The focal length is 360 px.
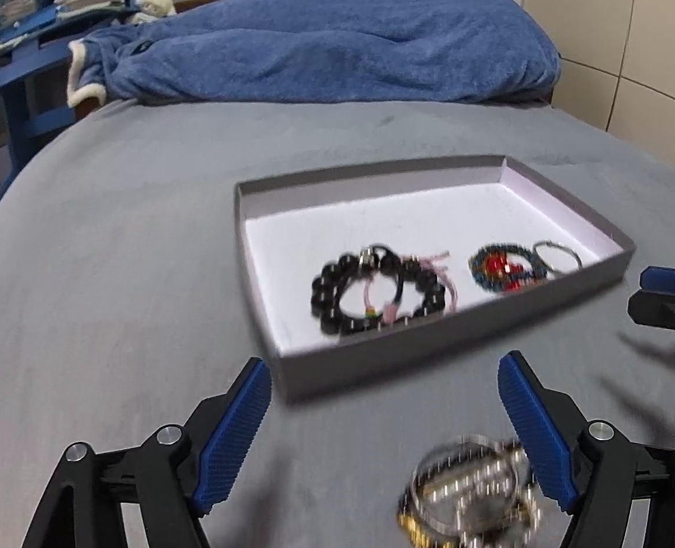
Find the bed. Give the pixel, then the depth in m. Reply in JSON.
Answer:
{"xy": [105, 244], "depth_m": 0.285}

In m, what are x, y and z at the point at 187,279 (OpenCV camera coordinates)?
(-0.111, 0.005, 0.248)

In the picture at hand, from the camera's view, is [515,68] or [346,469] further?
[515,68]

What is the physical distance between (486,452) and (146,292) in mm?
238

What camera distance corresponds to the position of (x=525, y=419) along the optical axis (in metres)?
0.083

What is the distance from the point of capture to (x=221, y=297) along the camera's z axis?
23.4cm

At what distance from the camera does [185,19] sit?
886 millimetres

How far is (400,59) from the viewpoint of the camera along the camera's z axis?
2.680 ft

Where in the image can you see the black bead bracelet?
(378, 290)

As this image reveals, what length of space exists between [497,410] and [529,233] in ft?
0.633

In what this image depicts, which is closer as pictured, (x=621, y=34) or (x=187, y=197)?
(x=187, y=197)

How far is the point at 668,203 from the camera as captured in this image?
38.1cm

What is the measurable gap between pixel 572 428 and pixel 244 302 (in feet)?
0.660

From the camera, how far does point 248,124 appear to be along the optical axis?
57.6cm

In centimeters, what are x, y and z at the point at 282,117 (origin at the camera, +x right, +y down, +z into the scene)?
(-10.6, -28.1, 60.5)

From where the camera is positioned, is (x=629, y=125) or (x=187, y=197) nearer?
(x=187, y=197)

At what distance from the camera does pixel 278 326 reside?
21.0 centimetres

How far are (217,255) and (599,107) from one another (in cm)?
163.8

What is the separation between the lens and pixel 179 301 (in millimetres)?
230
